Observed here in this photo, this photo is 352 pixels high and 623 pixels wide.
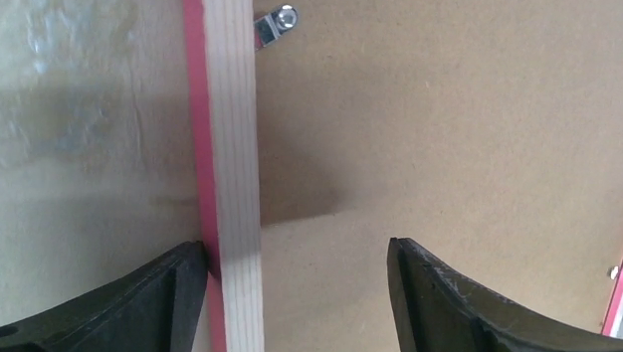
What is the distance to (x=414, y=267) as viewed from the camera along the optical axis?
0.119 meters

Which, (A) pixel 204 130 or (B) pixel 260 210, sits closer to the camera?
(A) pixel 204 130

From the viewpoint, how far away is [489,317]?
79 millimetres

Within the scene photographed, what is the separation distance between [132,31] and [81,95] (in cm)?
2.3

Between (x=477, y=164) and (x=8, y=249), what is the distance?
189 millimetres

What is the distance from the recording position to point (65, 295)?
134mm

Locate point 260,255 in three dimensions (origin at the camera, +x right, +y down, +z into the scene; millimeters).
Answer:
(-19, 29, 157)

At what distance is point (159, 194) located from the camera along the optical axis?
0.139m

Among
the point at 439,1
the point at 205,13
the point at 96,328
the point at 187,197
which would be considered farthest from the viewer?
the point at 439,1

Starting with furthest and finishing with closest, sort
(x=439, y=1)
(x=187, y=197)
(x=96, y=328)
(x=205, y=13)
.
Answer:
(x=439, y=1)
(x=187, y=197)
(x=205, y=13)
(x=96, y=328)

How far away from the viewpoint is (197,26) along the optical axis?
0.125 metres

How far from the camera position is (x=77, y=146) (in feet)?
0.403

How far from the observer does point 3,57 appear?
4.27 inches

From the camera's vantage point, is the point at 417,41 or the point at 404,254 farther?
the point at 417,41

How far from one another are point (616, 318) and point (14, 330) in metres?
0.404

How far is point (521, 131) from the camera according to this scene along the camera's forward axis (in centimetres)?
21.4

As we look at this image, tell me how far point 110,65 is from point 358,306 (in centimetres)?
14.4

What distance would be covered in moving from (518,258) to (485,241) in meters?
0.037

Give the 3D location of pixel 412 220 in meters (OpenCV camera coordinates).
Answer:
(0.047, 0.021, 0.198)

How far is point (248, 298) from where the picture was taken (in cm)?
15.9

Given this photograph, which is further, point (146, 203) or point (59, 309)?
point (146, 203)

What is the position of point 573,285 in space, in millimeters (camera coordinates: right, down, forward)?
(183, 77, 292)

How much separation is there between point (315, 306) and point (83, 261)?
0.095 metres
